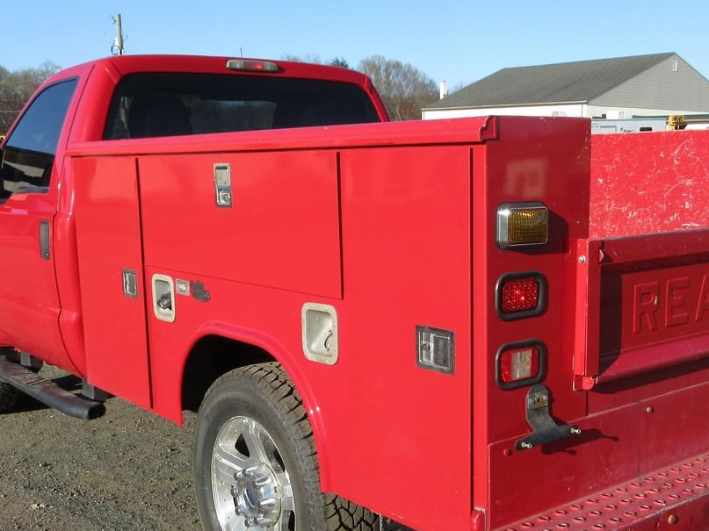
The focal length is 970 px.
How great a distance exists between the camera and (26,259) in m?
5.21

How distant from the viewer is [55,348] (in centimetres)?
511

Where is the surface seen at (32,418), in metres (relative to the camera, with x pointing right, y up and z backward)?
(-2.20, -1.05, -6.69)

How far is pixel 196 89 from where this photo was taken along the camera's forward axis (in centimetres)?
517

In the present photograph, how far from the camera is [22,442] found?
612 cm

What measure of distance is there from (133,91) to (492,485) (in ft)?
10.3

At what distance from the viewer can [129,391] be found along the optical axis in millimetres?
4432

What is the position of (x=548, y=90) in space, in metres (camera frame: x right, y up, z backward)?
(10.44, 9.36, -52.08)

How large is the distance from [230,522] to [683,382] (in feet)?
6.04

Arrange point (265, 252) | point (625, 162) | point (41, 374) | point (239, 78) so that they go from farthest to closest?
point (41, 374), point (239, 78), point (625, 162), point (265, 252)

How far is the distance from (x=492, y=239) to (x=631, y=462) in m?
1.02

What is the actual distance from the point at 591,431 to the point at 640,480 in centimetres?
34

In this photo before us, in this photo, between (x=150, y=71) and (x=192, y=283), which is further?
(x=150, y=71)

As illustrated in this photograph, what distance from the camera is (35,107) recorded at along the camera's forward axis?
18.3ft

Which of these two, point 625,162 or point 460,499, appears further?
point 625,162

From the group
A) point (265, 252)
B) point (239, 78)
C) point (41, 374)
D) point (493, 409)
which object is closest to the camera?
point (493, 409)

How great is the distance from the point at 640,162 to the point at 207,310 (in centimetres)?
210

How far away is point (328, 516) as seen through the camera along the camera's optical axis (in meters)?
3.23

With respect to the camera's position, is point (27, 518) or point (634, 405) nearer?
point (634, 405)

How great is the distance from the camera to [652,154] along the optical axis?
438 cm

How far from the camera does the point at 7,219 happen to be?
17.7 feet

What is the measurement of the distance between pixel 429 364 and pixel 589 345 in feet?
1.55

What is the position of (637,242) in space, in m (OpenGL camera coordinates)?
(0.85, 0.07, -2.88)
